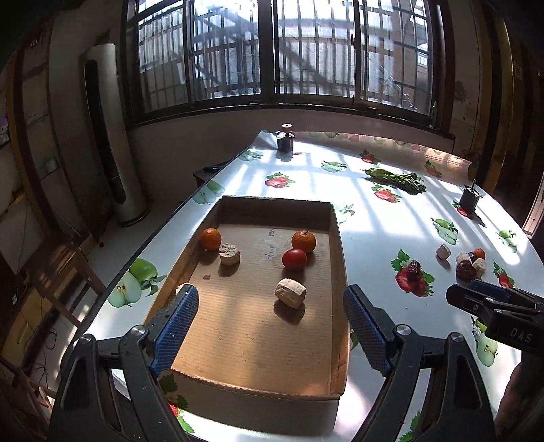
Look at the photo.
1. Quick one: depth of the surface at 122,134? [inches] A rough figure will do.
52
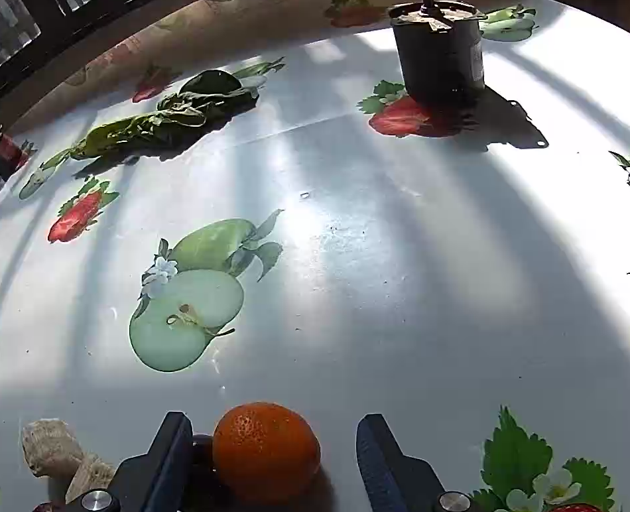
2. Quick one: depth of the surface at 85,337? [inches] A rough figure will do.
7
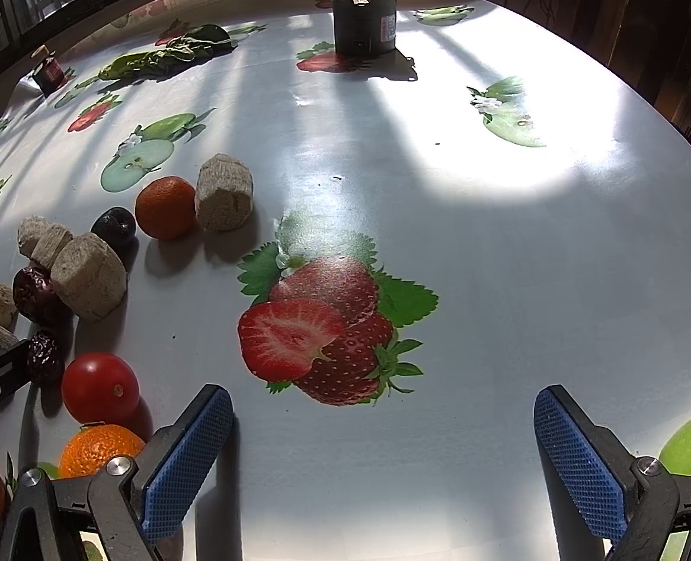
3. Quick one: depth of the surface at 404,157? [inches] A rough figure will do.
7
